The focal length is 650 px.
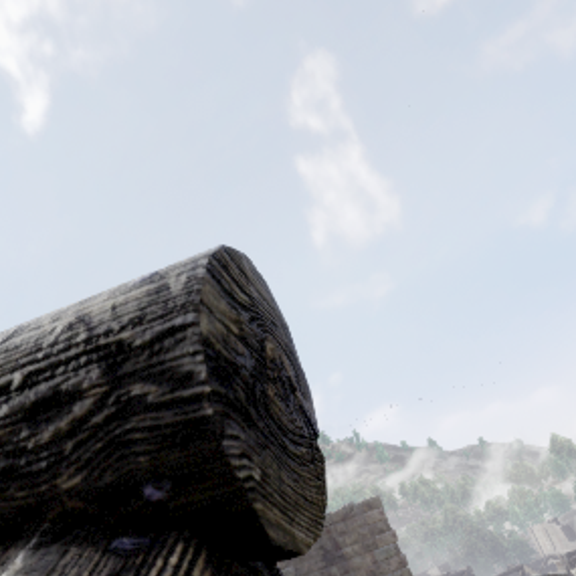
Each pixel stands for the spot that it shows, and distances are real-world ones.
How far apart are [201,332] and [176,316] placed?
0.13 feet

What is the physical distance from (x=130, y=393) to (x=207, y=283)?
0.53 feet

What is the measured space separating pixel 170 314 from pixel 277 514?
27 centimetres

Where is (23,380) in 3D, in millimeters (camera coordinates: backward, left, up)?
(-778, 323, -119)

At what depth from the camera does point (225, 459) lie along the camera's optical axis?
2.22ft

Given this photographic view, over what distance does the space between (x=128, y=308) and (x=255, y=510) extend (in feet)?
0.96

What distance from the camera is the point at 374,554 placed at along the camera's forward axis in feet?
67.2

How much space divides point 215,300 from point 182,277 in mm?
48

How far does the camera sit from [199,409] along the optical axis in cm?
68

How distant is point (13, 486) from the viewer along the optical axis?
2.36 ft

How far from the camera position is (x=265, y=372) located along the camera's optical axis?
2.95 feet

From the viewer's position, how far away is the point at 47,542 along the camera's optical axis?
679 mm

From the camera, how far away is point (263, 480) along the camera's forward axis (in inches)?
29.7

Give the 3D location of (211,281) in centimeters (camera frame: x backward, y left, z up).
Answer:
(-81, 10, 0)

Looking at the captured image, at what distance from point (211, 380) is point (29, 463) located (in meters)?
0.24

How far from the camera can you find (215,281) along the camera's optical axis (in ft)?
2.69

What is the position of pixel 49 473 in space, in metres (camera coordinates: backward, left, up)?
(-0.71, 0.27, -0.22)

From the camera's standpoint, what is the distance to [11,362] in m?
0.81
